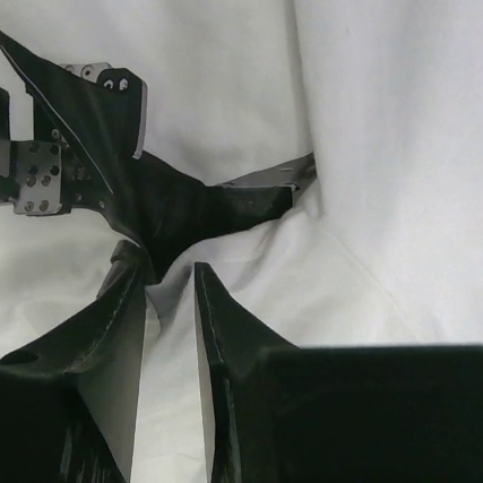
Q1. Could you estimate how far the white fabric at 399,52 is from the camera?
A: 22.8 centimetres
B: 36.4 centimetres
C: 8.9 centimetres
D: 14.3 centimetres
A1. D: 14.3 centimetres

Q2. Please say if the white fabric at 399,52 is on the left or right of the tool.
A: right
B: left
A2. A: right

